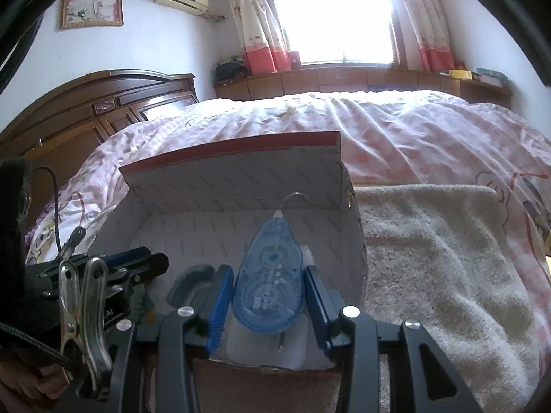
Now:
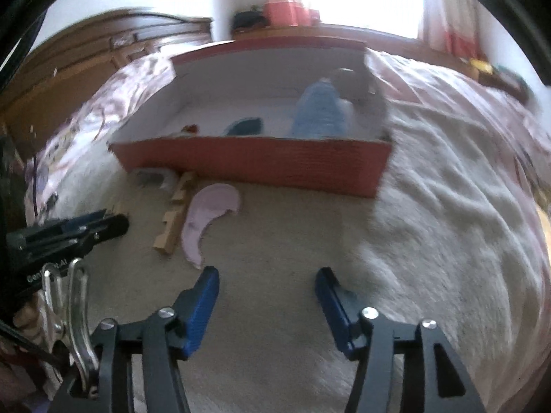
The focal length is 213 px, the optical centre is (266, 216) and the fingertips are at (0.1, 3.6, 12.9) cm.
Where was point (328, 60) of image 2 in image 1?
[291, 162]
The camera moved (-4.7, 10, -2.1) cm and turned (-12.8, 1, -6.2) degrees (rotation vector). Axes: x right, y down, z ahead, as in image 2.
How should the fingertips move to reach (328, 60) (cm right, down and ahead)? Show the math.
Same point in image 1: (291, 162)
Lens distortion: too large to triangulate
Depth by eye ≈ 19.6 cm
Right of the camera ≈ 7.5 cm
Down from the camera ≈ -18.7 cm
Offset = (right, down, depth) − fingertips = (7.5, -18.7, 19.6) − (0.1, 3.6, 12.9) = (7.4, -22.3, 6.7) cm
If I closed now, would that point be between the fingertips? no
